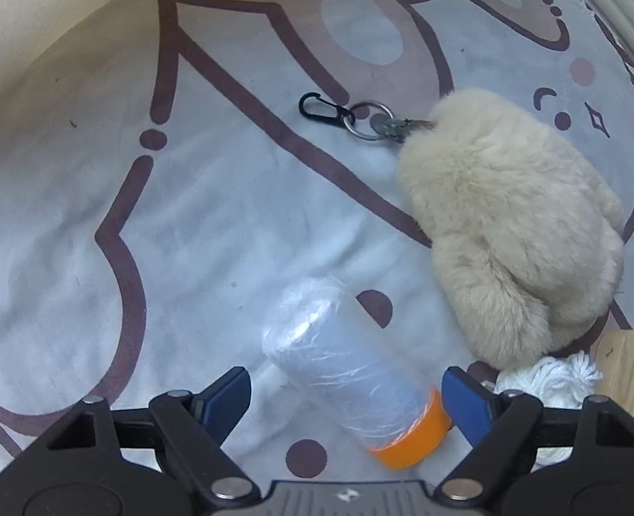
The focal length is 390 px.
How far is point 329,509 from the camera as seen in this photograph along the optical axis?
0.054 meters

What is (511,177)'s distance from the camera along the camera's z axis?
0.478 ft

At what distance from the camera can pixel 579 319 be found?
0.164m

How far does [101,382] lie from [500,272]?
0.193 metres

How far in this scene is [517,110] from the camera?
0.158 meters

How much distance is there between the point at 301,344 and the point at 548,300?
117 mm

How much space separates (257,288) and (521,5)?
1.084 ft

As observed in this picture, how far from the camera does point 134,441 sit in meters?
0.085

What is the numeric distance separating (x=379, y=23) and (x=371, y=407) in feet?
0.747

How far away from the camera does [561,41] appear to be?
0.267 m

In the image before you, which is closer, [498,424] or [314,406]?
[498,424]

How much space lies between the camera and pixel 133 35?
192 millimetres

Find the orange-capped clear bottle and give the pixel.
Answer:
[353,372]

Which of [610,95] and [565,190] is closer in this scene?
[565,190]

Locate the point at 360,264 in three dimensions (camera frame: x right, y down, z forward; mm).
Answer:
(21, 3, 195)

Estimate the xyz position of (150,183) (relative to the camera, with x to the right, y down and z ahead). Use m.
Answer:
(-0.083, -0.038, 0.181)

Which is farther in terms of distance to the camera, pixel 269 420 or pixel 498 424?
pixel 269 420

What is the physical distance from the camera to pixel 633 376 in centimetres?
20.8
